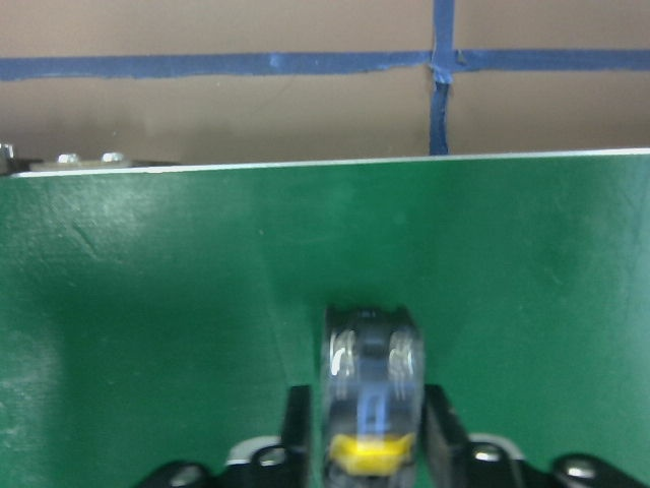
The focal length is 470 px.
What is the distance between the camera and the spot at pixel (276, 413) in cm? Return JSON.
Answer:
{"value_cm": 17.2}
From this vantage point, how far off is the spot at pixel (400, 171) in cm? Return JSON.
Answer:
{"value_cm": 16.1}
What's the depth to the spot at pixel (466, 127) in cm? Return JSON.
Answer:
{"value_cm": 23.0}
